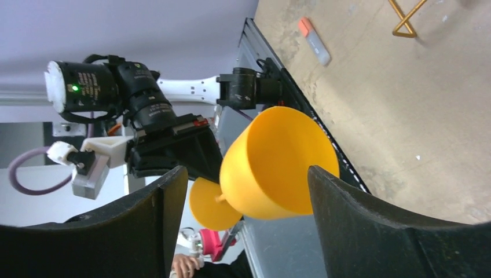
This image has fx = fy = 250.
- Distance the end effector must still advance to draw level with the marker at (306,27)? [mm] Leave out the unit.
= 396
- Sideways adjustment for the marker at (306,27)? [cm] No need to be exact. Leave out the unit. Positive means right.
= +11
